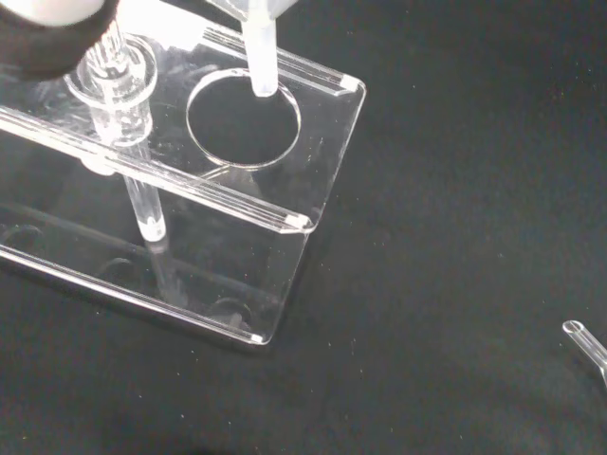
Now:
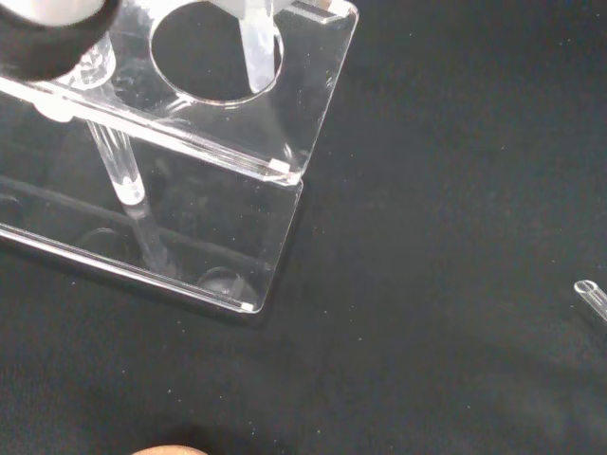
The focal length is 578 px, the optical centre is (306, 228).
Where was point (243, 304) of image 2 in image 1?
[252, 336]
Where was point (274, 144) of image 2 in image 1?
[289, 200]
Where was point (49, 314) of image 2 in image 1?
[73, 340]
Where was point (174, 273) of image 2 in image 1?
[187, 302]
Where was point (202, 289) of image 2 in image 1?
[215, 321]
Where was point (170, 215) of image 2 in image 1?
[187, 250]
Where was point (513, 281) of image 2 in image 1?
[505, 320]
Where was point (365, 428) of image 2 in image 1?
out of view
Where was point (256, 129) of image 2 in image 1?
[275, 189]
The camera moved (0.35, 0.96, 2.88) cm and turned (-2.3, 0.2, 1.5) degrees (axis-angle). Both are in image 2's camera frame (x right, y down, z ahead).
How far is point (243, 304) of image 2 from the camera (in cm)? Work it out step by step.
Match in image 1: (252, 336)
Lens distortion: small
Corrected for the turn = (252, 336) rotated by (2.3, -0.2, -1.5) degrees = (253, 314)
Disparity in x = 253 − 243 = 10 px
Pixels from centre = 253 − 306 = -53 px
Depth = (focal length × move right − pixels from centre × move ahead) / disparity = (578 × 0.35 − (-53) × 2.88) / 10 = (202.3 − (-152.64)) / 10 = 354.94 / 10 = 35.5 cm
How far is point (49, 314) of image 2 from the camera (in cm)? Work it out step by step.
Match in image 1: (73, 340)
Lens distortion: small
Corrected for the turn = (73, 340) rotated by (2.3, -0.2, -1.5) degrees = (75, 322)
Disparity in x = 75 − 49 = 26 px
Pixels from centre = 75 − 306 = -231 px
Depth = (focal length × move right − pixels from centre × move ahead) / disparity = (578 × 0.35 − (-231) × 2.88) / 26 = (202.3 − (-665.28)) / 26 = 867.58 / 26 = 33.4 cm
